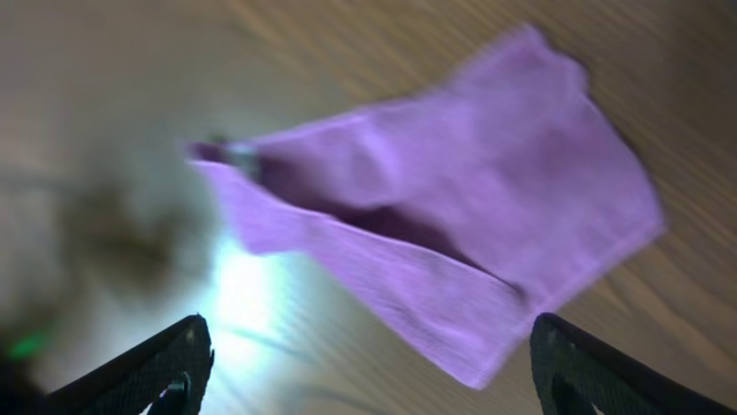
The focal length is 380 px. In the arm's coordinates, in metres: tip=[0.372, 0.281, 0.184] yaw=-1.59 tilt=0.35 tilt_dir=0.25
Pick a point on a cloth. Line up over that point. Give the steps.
Cloth: pixel (464, 196)
Going straight down, the gripper lands at: (390, 228)
Error right in the picture ≈ 0.055 m
Error up in the picture ≈ 0.024 m
Picture right, in the arm's axes = (cos(yaw), sin(yaw)) = (cos(-1.59), sin(-1.59)) = (-0.019, -1.000)
Picture up, in the arm's axes = (-sin(yaw), cos(yaw)) = (1.000, -0.019)
Move = error right × picture right + error up × picture up = 0.055 × (-0.019, -1.000) + 0.024 × (1.000, -0.019) = (0.023, -0.055) m
Goal = tip + move = (0.372, 0.281) + (0.023, -0.055) = (0.395, 0.226) m
Distance to move = √(0.023² + (-0.055)²) = 0.060 m
Lined up to begin with (within 0.02 m)? 0.060 ≥ 0.02, so no
